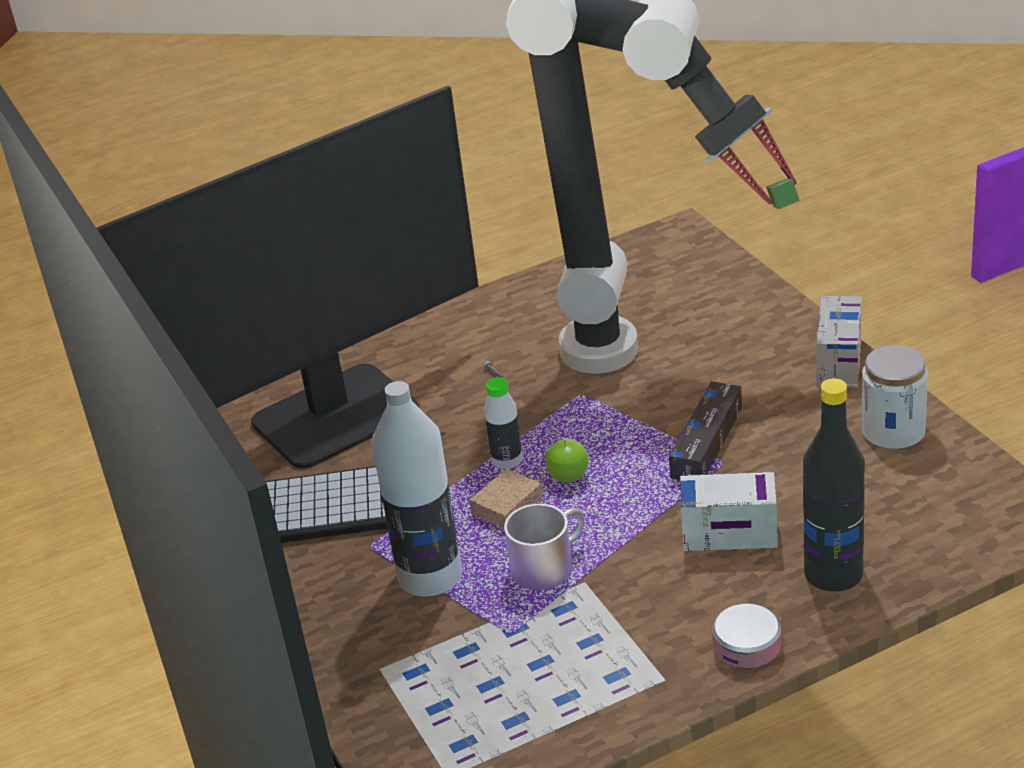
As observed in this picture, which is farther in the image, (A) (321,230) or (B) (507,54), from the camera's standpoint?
(B) (507,54)

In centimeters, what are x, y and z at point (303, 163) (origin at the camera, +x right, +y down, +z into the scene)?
(-28.9, -30.5, 245.8)

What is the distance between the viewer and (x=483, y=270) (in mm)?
4684

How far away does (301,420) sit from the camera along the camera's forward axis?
2687 mm

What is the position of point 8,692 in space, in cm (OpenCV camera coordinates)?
(-101.8, 62.4, 358.8)

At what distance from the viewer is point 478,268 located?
4.695 metres

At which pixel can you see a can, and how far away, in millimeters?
(746, 636), 2185 millimeters

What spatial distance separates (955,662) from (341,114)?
2870mm

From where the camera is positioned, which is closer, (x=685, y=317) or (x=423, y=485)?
(x=423, y=485)

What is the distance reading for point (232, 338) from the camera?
2521 mm

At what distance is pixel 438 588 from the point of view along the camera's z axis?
7.705 feet

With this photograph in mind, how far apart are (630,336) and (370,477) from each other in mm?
476

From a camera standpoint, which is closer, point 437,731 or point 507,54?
point 437,731

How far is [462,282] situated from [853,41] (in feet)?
10.375

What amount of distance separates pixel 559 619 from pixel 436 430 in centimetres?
29.5

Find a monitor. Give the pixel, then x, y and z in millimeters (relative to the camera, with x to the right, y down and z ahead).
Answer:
(309,268), at (-290, -166, 2544)

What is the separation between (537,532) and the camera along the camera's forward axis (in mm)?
2386

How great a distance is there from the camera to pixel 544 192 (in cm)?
498.1

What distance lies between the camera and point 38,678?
3612mm
